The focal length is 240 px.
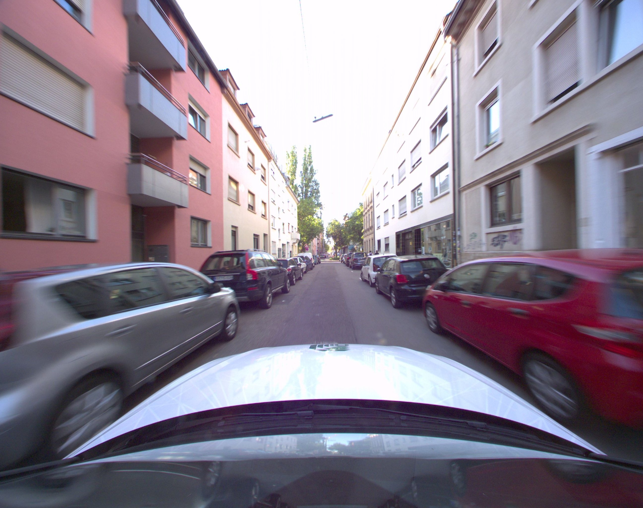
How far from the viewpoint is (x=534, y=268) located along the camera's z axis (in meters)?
2.57

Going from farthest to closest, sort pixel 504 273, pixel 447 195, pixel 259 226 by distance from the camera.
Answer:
1. pixel 259 226
2. pixel 447 195
3. pixel 504 273

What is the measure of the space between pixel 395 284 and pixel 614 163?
5167 millimetres

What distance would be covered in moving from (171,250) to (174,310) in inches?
315

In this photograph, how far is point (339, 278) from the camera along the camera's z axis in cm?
1457

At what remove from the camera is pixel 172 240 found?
9.64m

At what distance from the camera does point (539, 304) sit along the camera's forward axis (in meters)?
2.38

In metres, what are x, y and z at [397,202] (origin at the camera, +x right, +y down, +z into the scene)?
(6.02, -4.14, 20.27)

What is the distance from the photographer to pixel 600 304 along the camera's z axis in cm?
197

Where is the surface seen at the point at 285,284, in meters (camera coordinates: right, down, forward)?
(-1.63, 1.28, 9.69)

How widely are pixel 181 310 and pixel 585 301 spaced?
4176 millimetres

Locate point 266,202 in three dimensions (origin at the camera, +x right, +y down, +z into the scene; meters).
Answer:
(-5.79, -4.86, 23.46)

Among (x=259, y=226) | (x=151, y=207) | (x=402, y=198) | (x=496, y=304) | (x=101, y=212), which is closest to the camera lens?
(x=496, y=304)

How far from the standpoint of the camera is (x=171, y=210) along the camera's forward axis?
9.66 metres

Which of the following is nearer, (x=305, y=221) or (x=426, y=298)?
(x=426, y=298)

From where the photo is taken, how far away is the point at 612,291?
232 cm

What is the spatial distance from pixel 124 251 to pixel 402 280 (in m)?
8.23

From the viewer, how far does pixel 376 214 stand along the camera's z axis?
29738mm

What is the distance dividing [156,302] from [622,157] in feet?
29.8

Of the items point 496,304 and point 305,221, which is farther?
point 305,221

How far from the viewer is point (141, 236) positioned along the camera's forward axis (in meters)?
9.50

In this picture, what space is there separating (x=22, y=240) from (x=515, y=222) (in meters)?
12.4
